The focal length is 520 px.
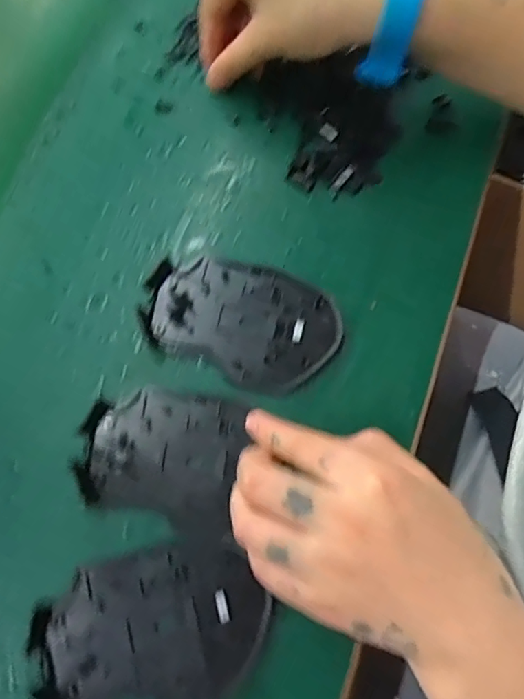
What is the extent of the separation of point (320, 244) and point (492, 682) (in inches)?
9.52

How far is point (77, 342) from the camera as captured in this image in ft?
1.034

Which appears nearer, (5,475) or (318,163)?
(5,475)

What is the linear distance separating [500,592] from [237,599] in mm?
125

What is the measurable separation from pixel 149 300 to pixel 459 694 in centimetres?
24.6

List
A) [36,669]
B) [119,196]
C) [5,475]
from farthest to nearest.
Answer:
[119,196] → [5,475] → [36,669]

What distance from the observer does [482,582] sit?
22.5 cm

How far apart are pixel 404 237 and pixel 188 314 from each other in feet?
0.484

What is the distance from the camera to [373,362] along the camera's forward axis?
1.013 feet

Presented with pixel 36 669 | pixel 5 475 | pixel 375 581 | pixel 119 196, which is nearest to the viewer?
pixel 375 581

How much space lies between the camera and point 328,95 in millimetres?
356

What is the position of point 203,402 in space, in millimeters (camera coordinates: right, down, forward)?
(-33, 31, 301)

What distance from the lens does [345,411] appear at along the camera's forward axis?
0.300 metres

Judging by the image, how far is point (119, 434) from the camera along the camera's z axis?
0.957 ft

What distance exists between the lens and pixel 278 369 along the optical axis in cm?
30.5

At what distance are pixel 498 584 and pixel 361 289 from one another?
0.174m

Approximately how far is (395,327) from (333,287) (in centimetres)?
4.4

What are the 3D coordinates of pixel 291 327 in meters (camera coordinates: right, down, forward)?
(0.017, -0.013, 0.313)

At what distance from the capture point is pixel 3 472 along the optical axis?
0.975 feet

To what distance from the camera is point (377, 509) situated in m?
0.223

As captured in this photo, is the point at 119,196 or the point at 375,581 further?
the point at 119,196

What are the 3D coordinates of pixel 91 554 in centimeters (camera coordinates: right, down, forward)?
(-8.9, 10.6, 27.2)

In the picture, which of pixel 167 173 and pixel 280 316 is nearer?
pixel 280 316
